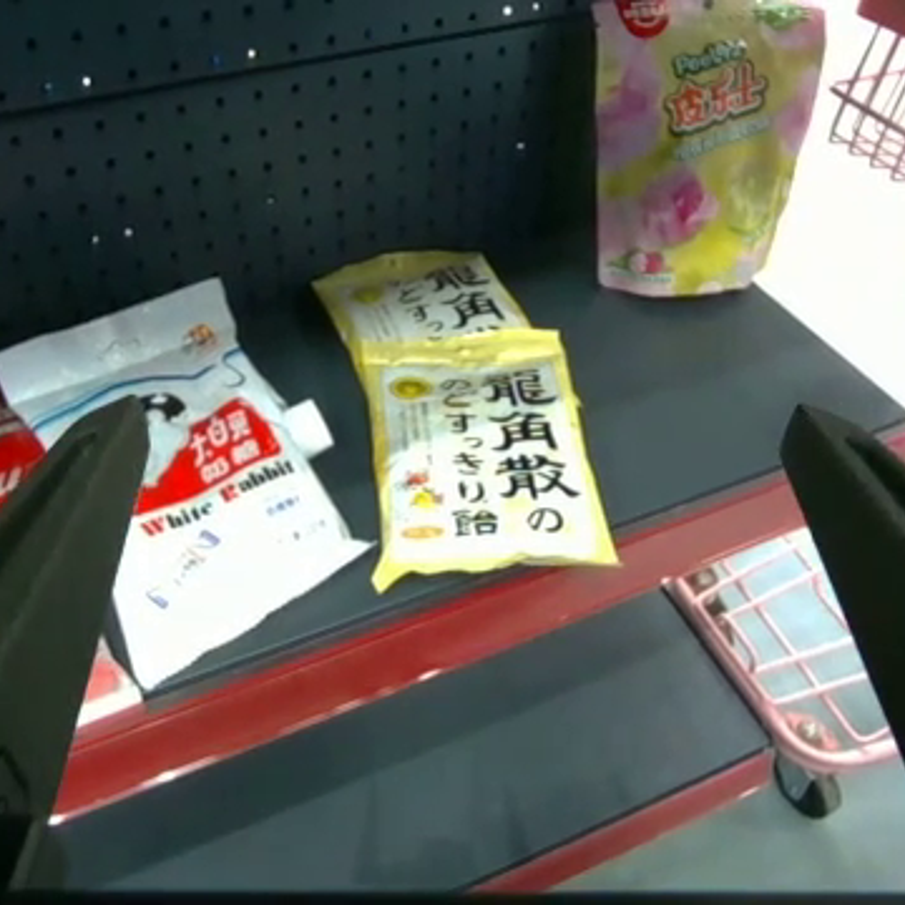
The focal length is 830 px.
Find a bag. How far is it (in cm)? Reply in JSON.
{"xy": [707, 71], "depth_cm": 54.9}
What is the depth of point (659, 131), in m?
0.559
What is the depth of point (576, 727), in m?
0.797
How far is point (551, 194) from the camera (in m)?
0.653
